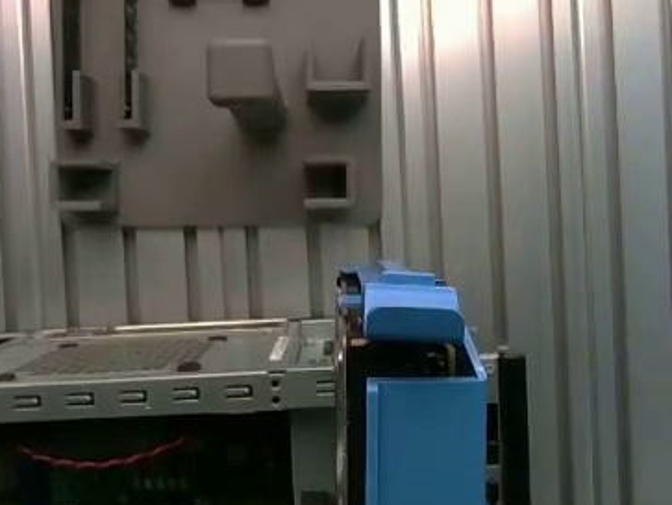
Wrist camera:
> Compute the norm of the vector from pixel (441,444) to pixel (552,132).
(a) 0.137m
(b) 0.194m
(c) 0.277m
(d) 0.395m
d
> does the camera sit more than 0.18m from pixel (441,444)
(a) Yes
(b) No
b
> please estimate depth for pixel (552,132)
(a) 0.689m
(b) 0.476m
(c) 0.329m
b
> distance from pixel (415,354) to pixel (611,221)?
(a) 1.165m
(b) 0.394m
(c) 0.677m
b
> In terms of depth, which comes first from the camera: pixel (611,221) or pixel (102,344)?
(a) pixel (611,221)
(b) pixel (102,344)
b
